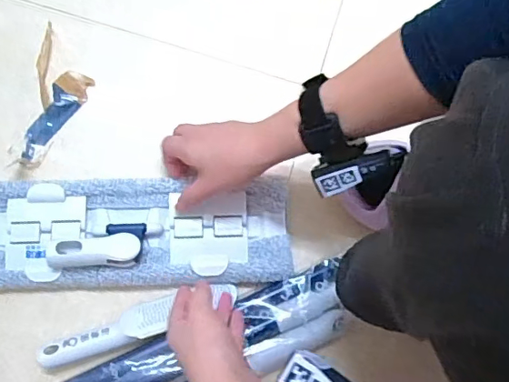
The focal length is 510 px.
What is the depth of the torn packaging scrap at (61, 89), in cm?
58.5
